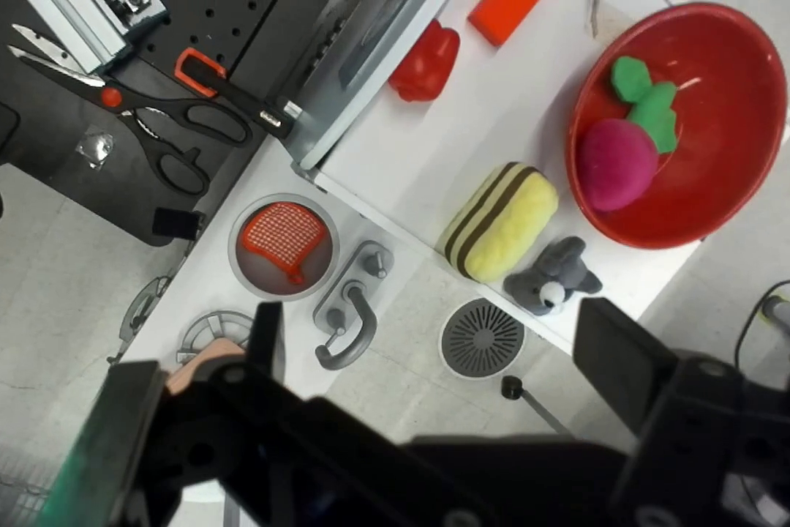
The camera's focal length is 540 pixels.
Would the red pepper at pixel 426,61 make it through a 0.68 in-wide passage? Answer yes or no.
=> No
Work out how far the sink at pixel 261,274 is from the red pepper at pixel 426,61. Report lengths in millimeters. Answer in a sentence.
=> The Euclidean distance from the sink at pixel 261,274 to the red pepper at pixel 426,61 measures 525 mm.
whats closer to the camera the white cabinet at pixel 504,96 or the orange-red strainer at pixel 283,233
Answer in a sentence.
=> Checking the white cabinet at pixel 504,96 against the orange-red strainer at pixel 283,233, the one with less depth is the white cabinet.
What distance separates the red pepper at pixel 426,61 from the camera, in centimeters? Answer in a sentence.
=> The estimated depth of the red pepper at pixel 426,61 from the camera is 33.9 cm.
